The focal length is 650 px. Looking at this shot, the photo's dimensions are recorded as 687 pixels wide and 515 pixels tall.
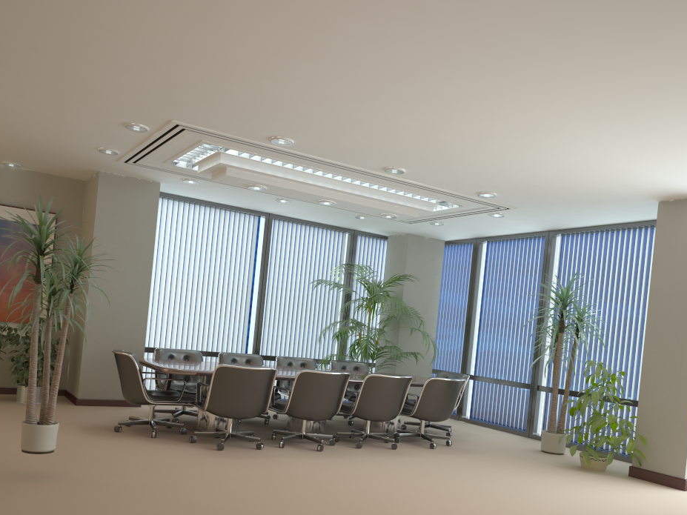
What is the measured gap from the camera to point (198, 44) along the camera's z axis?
442 centimetres

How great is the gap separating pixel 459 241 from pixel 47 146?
21.7 feet

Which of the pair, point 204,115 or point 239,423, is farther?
point 239,423

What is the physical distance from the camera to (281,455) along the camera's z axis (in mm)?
6296

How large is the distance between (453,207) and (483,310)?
2.68 meters

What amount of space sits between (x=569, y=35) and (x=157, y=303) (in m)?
7.31

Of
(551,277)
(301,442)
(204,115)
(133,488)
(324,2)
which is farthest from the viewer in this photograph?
(551,277)

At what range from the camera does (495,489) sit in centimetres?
569

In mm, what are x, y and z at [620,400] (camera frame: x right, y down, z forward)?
(3542, 1822, 8227)

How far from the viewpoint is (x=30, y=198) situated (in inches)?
353

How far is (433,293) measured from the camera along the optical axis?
11376mm

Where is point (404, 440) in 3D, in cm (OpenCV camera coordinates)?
(76, 228, 797)

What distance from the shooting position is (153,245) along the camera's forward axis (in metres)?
8.88

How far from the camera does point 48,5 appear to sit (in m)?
4.08

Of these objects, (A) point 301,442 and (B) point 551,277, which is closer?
(A) point 301,442

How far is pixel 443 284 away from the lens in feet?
38.2

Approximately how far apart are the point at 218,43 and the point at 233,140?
2173 millimetres

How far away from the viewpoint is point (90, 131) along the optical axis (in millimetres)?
6756

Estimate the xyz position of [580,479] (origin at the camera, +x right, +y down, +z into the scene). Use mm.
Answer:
(2460, 2287, 6575)

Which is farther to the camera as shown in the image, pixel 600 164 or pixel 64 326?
pixel 600 164

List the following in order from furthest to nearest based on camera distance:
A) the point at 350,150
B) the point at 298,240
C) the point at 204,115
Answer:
the point at 298,240 → the point at 350,150 → the point at 204,115

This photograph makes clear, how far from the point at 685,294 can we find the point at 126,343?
6736 millimetres

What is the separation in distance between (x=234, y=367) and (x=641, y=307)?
5.28 m
